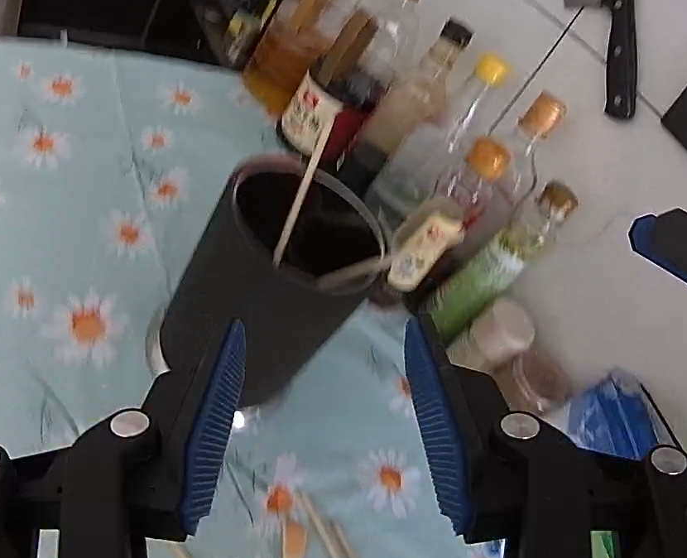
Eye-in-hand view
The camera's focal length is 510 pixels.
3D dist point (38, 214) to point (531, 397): 45 centimetres
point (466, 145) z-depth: 51 centimetres
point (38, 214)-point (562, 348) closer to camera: point (38, 214)
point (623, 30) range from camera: 37 centimetres
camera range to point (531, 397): 43 centimetres
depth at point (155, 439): 8 centimetres
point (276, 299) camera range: 27 centimetres
